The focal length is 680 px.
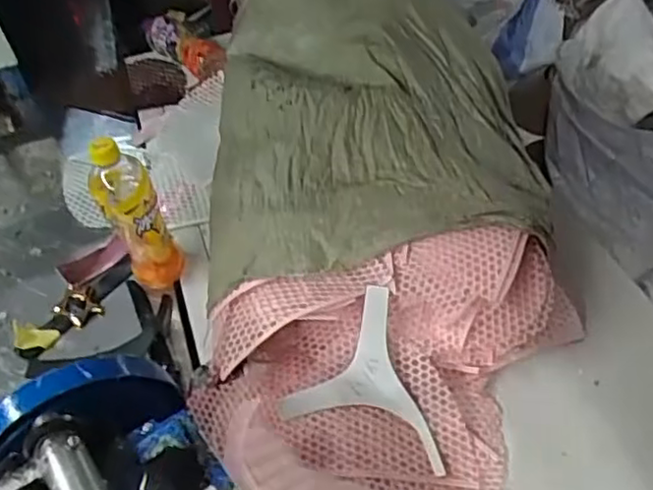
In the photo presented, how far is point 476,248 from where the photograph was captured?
0.715 m

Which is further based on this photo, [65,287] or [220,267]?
[65,287]

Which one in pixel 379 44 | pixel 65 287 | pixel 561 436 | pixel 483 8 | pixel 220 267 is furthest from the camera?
pixel 483 8

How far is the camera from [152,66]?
1.200 meters

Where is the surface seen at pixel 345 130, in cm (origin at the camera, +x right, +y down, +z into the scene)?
(2.4, -14.6, 86.6)

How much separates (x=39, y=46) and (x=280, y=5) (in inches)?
16.42

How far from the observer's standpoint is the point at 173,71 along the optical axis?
3.864ft

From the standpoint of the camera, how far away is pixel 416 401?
70.8cm

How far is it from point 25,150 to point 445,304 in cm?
81.2

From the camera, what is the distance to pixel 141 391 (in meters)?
0.541

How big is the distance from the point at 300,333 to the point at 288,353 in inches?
1.06

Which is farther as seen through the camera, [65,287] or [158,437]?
[65,287]

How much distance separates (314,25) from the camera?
105.4cm

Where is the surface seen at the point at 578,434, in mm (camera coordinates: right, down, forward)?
(259, 194, 695)

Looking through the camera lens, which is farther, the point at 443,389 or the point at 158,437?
the point at 443,389

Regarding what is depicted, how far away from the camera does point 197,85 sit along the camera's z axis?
45.39 inches

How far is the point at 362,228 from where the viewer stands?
2.450 ft

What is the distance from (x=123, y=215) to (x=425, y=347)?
367 mm

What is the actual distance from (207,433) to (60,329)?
26.9 cm

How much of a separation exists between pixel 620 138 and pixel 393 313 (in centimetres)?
106.3

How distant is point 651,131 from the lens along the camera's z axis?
1.539 m

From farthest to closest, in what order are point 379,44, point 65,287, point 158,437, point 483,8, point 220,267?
point 483,8, point 379,44, point 65,287, point 220,267, point 158,437

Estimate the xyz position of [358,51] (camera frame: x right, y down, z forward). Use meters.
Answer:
(0.046, -0.279, 0.979)
